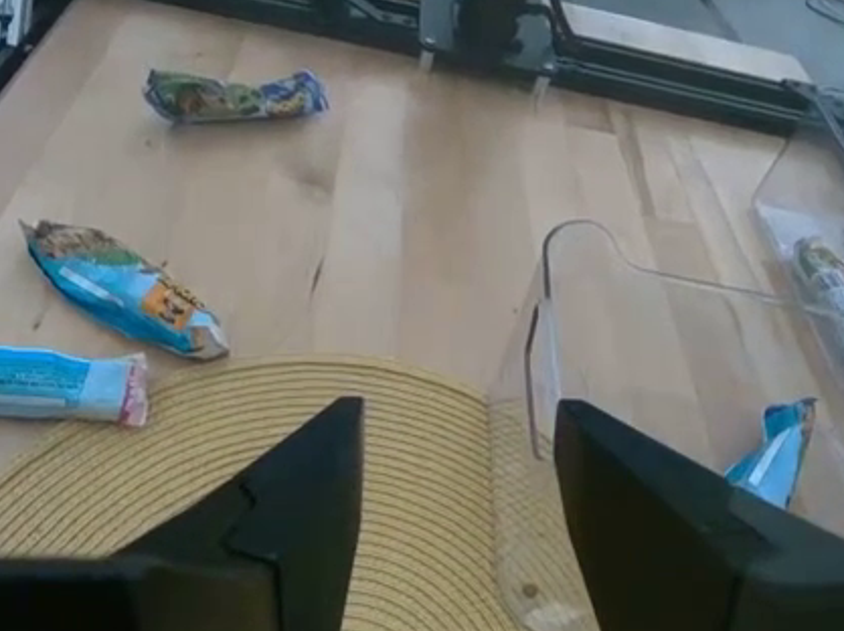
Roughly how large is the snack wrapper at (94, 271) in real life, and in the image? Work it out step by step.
Actual span ≈ 13.0 cm
Endpoints: (22, 226), (224, 354)
Apparent span = sqrt((224 - 22)^2 + (354 - 226)^2) = 239 px
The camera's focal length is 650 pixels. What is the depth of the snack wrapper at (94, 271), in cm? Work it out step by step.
Depth = focal length * actual span / apparent span = 650 * 13.0 / 239 = 35.4 cm
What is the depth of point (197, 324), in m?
0.326
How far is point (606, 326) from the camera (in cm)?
42.2
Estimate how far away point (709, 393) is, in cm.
40.3
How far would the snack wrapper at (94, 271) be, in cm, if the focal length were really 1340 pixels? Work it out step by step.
Depth = focal length * actual span / apparent span = 1340 * 13.0 / 239 = 72.9 cm
